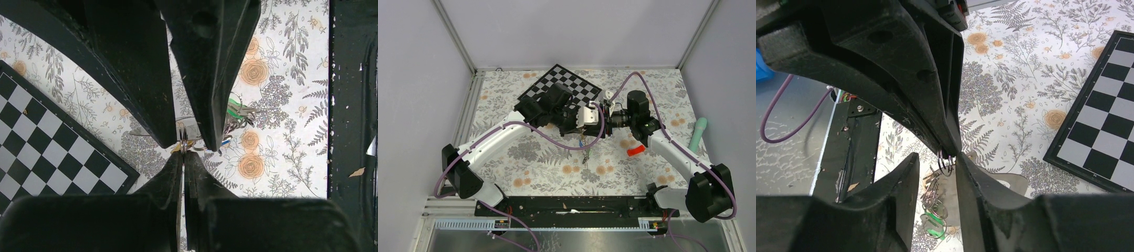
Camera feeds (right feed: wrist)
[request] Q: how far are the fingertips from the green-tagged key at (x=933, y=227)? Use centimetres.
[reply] Distance is 23.9 centimetres.
